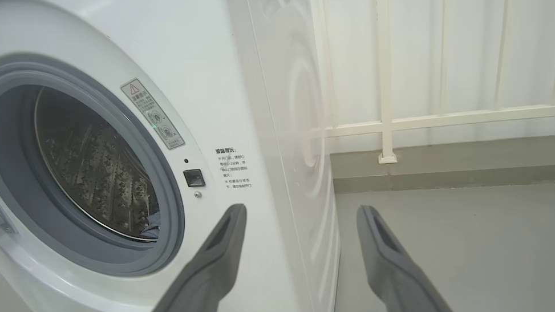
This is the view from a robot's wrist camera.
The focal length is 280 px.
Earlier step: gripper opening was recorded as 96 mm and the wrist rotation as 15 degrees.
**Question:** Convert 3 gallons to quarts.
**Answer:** 12 quarts

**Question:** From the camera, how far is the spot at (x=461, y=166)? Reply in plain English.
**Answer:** 94.6 cm.

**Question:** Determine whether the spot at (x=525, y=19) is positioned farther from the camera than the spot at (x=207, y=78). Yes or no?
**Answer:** Yes.

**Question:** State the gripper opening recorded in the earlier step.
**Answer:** 96 mm

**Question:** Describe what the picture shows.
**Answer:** A gripper is in front of a white front-loading washing machine with its drum opening visible, beside a white railing and a grey floor.

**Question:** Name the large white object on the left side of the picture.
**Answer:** A washing machine

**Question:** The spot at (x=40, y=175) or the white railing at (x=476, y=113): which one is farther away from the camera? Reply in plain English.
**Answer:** I'd go with the white railing at (x=476, y=113).

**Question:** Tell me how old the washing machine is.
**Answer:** I can't tell its age from the photo.

